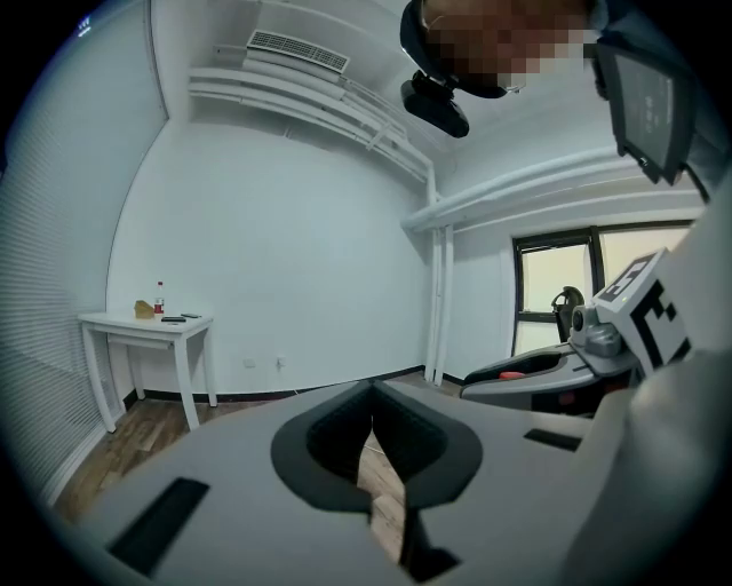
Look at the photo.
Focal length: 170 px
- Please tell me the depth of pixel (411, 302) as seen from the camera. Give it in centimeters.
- I'd say 225.6 cm.
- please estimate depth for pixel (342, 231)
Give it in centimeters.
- About 174.9 cm.
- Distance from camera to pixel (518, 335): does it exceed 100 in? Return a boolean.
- false
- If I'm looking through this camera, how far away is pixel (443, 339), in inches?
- I'd estimate 80.0 in.
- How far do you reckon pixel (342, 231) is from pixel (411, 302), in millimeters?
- It comes to 1250 mm.
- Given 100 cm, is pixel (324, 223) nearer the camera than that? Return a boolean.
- false
